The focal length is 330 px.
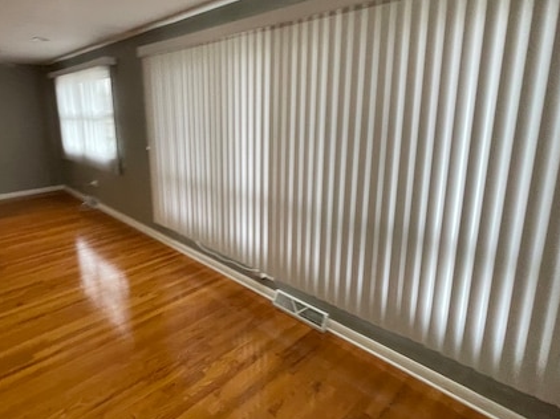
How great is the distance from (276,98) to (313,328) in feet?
5.08

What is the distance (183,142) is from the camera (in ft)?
9.60

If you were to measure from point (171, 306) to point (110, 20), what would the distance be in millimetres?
2497

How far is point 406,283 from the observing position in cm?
188

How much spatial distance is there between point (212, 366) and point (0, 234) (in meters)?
3.47

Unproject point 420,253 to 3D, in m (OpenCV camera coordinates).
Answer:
(0.67, 0.21, 1.81)

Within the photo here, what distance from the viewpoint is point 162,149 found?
10.4 ft

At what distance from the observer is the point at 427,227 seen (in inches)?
69.1

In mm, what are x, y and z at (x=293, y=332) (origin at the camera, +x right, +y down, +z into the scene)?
(64, 795, 2302)

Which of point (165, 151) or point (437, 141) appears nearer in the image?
point (437, 141)

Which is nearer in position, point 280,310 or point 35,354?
point 35,354

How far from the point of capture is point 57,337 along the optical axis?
6.66 feet

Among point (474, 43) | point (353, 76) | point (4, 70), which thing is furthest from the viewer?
point (4, 70)

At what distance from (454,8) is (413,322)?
1506 mm

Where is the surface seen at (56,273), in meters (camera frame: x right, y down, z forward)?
(-2.04, 0.58, 2.79)

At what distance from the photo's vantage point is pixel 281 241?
2412 mm

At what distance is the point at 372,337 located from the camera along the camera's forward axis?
2.18 meters

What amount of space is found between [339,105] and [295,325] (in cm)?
147

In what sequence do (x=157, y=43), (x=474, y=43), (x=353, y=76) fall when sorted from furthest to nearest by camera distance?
(x=157, y=43) → (x=353, y=76) → (x=474, y=43)

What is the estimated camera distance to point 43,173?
212 inches

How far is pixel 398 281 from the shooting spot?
191cm

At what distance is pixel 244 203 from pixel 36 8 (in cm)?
220

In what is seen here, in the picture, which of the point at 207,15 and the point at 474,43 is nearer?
the point at 474,43
